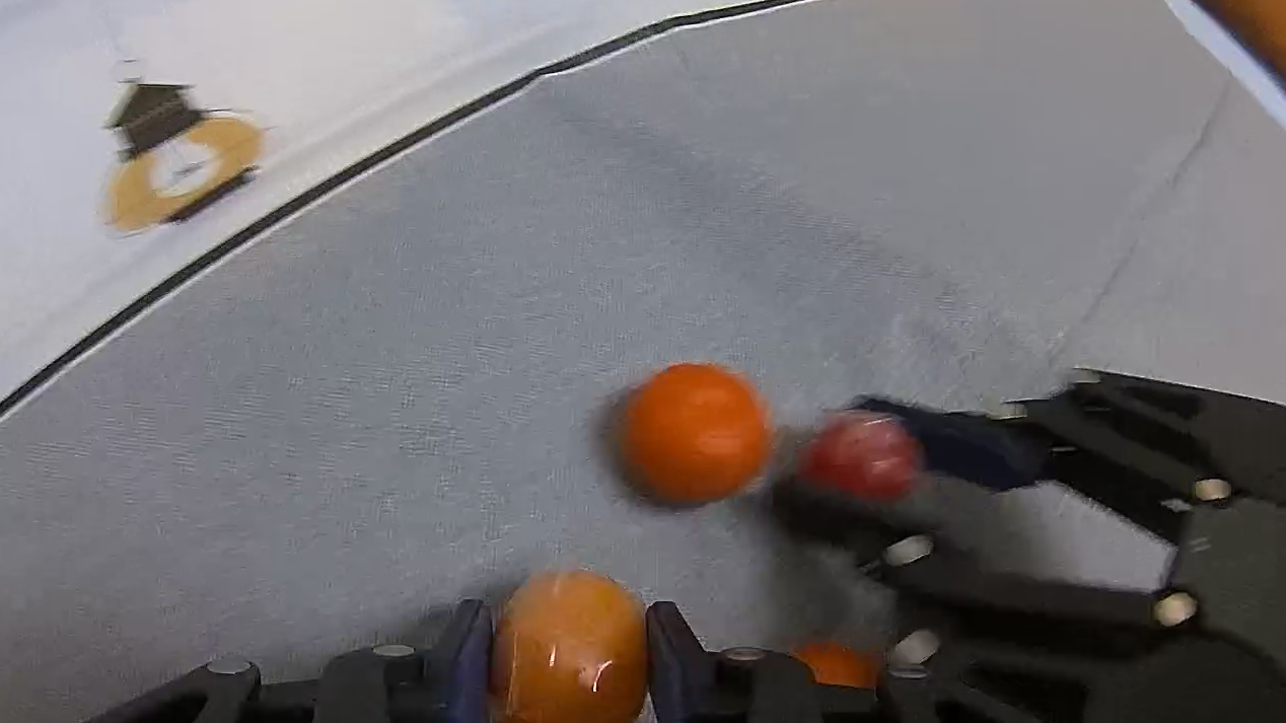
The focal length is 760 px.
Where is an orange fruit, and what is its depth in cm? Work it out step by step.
Position in the image: (693, 425)
Opposite edges: (620, 434), (770, 434)
Size in pixels = 770 - 620 = 150 px
Actual size: about 3.7 cm
Distance = focal length * actual size / size in pixels = 760 * 3.7 / 150 = 18.7 cm
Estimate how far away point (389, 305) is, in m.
0.205
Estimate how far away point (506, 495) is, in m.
0.184
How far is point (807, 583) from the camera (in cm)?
18.1
